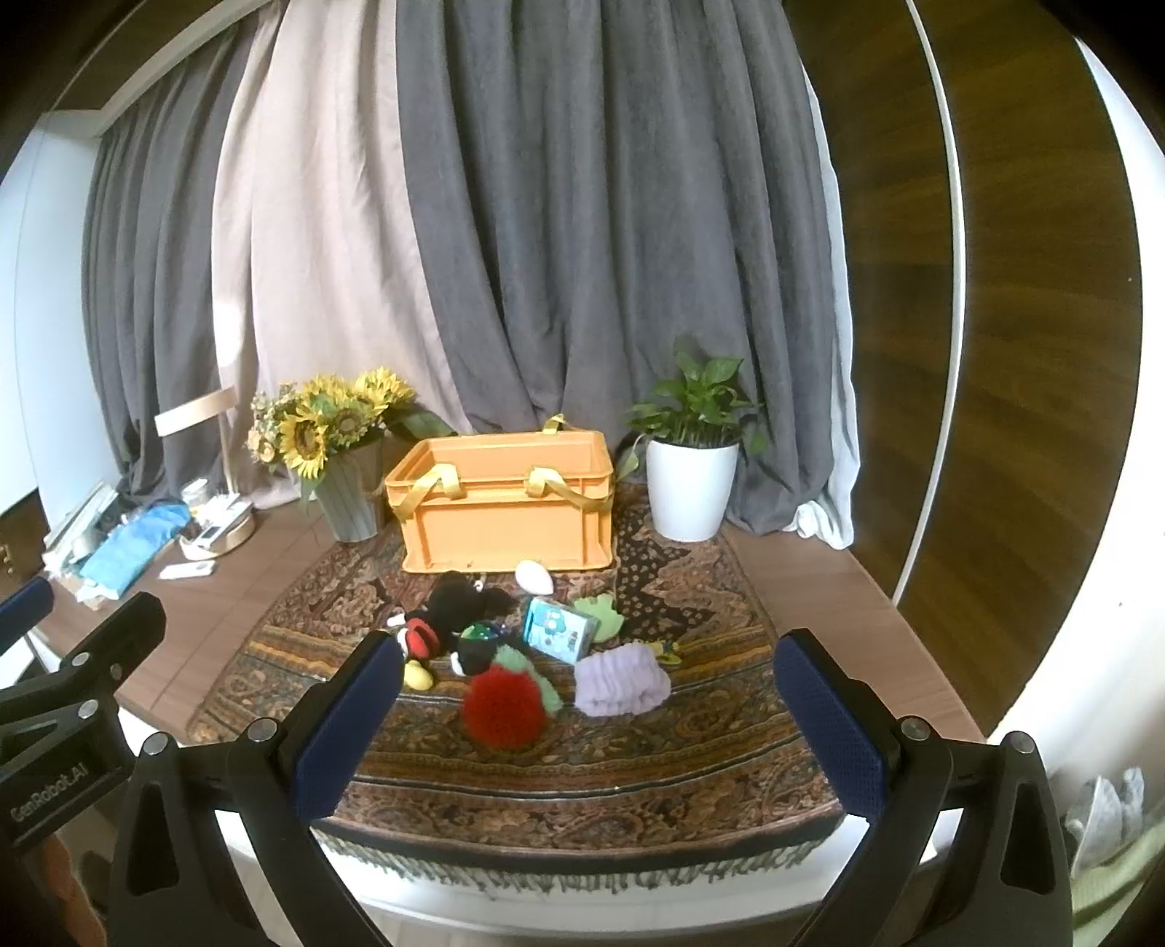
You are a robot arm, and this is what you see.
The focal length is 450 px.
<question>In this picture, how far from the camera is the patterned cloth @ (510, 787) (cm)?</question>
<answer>31.1 cm</answer>
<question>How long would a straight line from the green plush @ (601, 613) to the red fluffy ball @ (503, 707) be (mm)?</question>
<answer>167 mm</answer>
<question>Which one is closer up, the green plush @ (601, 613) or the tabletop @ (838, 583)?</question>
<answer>the green plush</answer>
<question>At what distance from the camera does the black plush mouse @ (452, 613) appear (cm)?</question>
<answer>45.9 cm</answer>
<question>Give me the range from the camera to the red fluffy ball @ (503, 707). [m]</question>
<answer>0.341 m</answer>
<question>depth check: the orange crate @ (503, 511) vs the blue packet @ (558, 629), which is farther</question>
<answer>the orange crate</answer>
